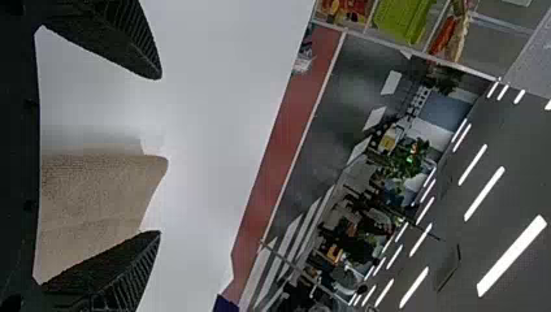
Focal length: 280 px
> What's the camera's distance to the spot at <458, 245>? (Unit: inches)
197.9 inches
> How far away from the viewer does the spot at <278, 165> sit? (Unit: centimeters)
303.0 centimeters
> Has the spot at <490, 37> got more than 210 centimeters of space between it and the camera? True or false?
False
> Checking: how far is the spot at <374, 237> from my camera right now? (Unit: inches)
292.1 inches
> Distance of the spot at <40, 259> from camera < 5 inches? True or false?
False
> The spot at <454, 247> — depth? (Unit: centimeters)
510.8 centimeters
